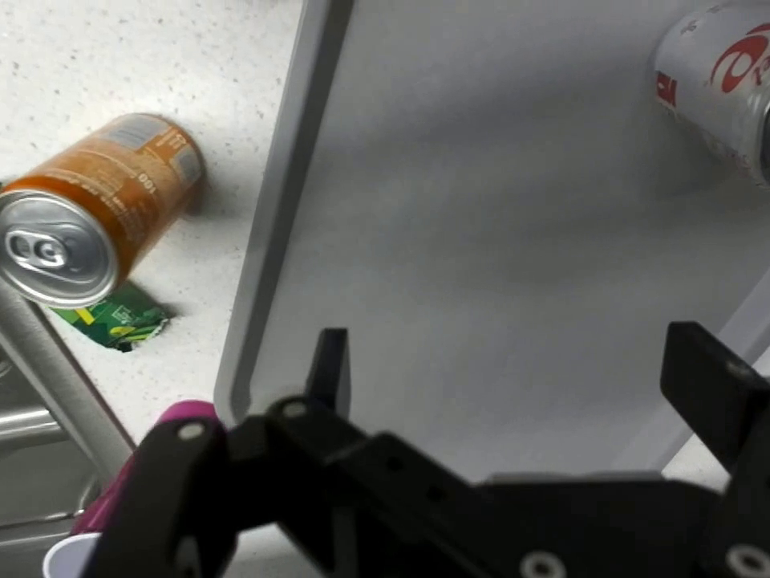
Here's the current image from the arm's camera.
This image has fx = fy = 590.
The overall length of the orange can at <111, 197> works out to 10.9 cm.
Between the grey tray at <471, 234> and the orange can at <111, 197>, the lens is nearest to the orange can.
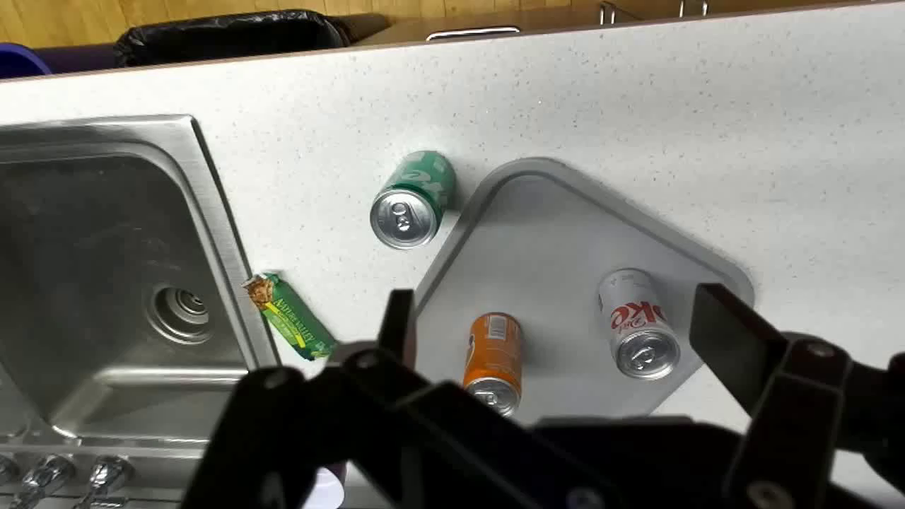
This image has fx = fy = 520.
The overall length of the silver can at <635, 317> works out to 11.3 cm.
